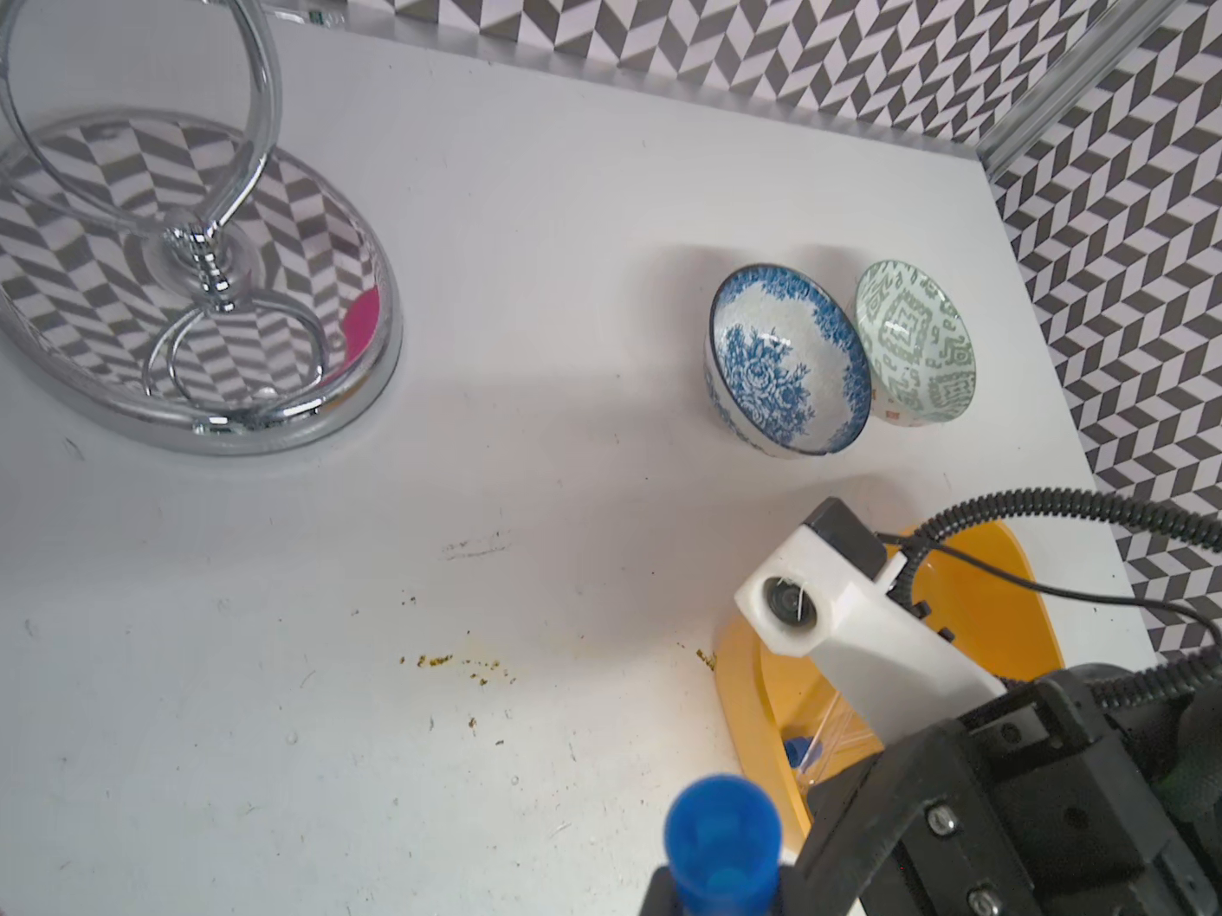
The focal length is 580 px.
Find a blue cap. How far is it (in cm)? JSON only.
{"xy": [720, 822], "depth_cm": 8.2}
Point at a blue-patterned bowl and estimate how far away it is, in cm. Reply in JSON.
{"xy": [790, 393], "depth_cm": 42.0}
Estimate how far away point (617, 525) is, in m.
0.347
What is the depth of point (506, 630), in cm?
30.3
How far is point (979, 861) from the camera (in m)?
0.147
